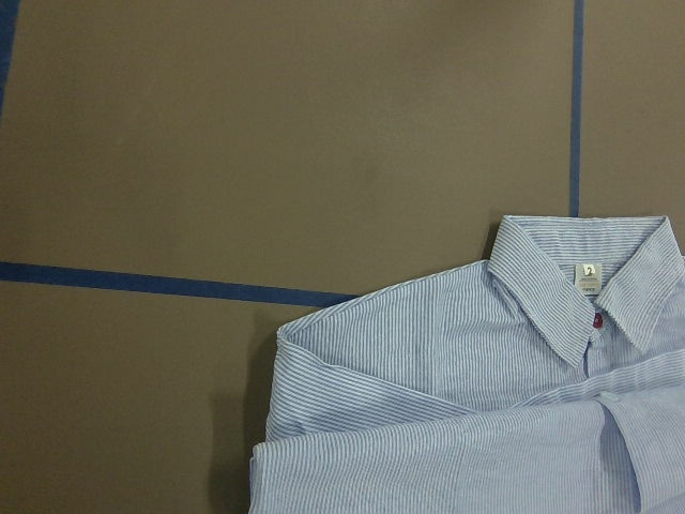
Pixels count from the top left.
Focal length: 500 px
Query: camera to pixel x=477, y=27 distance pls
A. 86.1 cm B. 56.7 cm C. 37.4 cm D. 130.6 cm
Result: C
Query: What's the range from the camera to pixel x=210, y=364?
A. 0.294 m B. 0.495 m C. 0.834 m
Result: A
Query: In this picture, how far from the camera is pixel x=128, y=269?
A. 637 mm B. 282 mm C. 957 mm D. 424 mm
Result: B
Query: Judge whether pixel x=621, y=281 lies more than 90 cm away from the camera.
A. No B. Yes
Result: A
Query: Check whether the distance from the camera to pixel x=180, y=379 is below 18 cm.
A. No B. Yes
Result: A
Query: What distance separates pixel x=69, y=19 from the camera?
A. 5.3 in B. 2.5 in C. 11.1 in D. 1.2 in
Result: C
